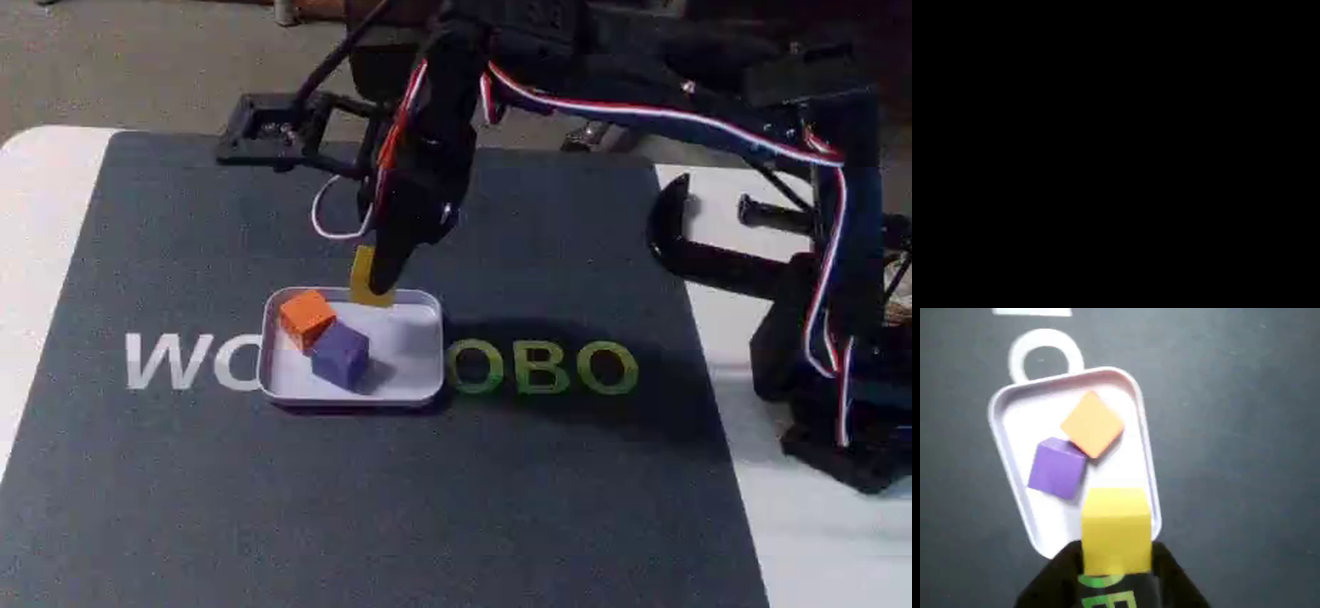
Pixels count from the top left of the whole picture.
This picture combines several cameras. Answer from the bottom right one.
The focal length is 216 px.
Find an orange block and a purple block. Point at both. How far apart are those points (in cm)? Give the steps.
Orange block: at (1093, 425), depth ≈ 11.5 cm
Purple block: at (1056, 467), depth ≈ 11.7 cm
Gap across the image ≈ 3.0 cm
Depth gap = 11.7 - 11.5 = 0.2 cm
Straight-line distance = √(gap across the image² + depth gap²) = √(3.0² + 0.2²) = 3.0 cm
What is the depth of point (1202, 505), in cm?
14.4
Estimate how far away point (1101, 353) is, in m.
0.12
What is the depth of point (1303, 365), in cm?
12.3
